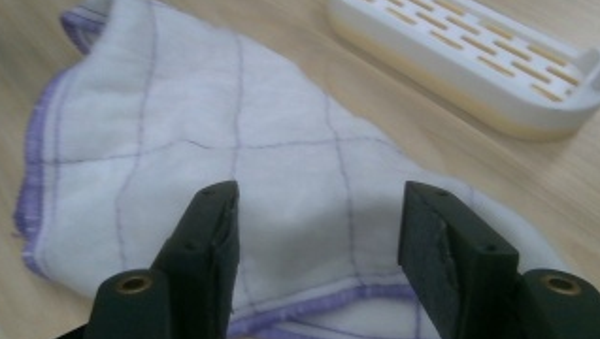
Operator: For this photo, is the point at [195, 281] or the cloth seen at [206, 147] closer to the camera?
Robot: The point at [195, 281].
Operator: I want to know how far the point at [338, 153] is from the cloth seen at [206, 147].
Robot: ~55 mm.
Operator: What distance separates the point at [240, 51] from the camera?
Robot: ~214 mm.
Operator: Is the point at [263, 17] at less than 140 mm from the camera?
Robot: No.
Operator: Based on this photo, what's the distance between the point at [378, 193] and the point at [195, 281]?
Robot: ~96 mm.
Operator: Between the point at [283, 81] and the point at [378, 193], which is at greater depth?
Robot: The point at [283, 81].
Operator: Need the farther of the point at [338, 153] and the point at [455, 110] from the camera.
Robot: The point at [455, 110].
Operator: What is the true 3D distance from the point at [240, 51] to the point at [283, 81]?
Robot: ~29 mm.
